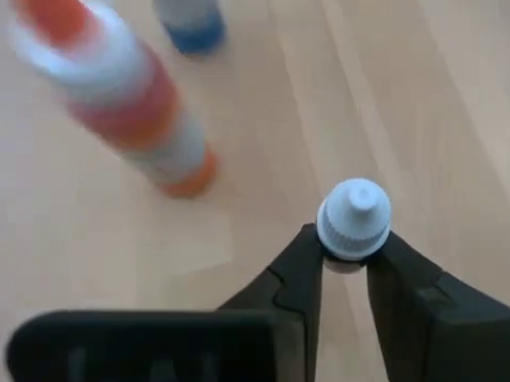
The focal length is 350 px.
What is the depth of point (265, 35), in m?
0.211
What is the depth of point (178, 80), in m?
0.201
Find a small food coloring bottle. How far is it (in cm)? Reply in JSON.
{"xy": [355, 218], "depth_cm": 7.5}
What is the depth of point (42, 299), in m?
0.161
